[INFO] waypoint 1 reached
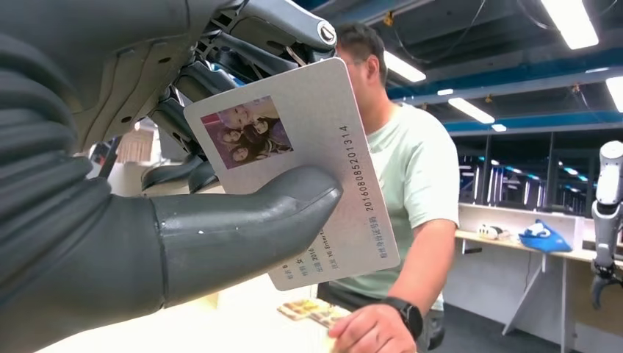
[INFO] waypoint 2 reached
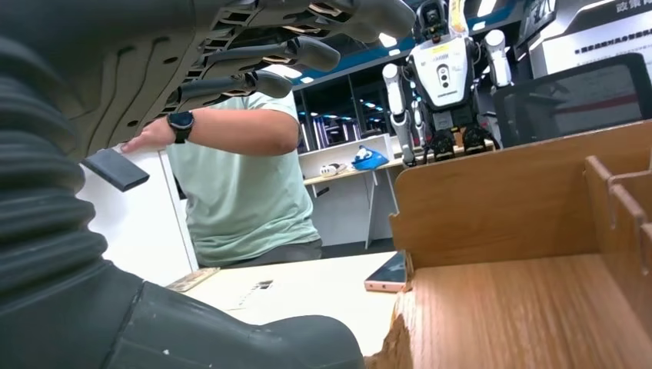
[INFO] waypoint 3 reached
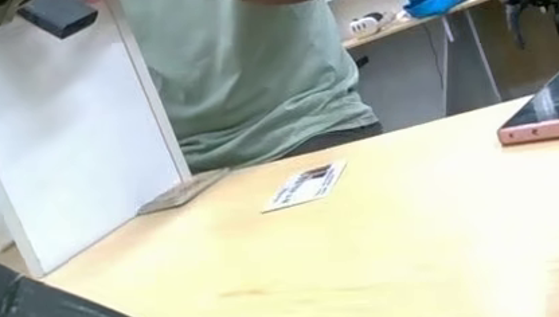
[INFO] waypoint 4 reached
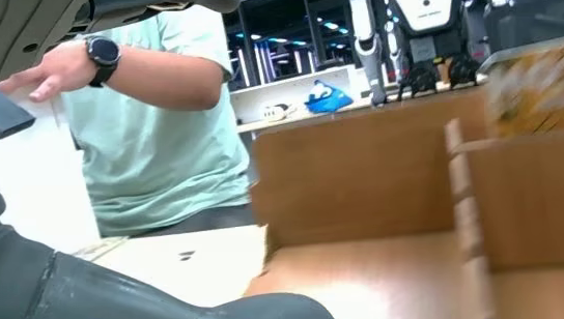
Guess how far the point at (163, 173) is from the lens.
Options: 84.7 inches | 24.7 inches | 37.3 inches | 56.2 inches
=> 37.3 inches
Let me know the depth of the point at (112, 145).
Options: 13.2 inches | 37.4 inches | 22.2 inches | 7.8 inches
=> 37.4 inches
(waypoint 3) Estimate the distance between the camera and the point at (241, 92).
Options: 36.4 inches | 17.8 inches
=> 36.4 inches
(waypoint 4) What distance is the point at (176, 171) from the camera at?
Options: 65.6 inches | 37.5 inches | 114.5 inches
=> 37.5 inches
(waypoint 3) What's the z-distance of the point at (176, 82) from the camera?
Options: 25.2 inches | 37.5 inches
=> 37.5 inches
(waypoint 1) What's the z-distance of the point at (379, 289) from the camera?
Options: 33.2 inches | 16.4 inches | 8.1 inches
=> 33.2 inches
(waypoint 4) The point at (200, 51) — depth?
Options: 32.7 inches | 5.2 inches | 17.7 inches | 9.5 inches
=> 32.7 inches
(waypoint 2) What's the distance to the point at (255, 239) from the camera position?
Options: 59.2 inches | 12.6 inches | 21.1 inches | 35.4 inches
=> 35.4 inches
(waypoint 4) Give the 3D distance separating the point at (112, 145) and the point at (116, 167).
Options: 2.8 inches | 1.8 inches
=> 1.8 inches
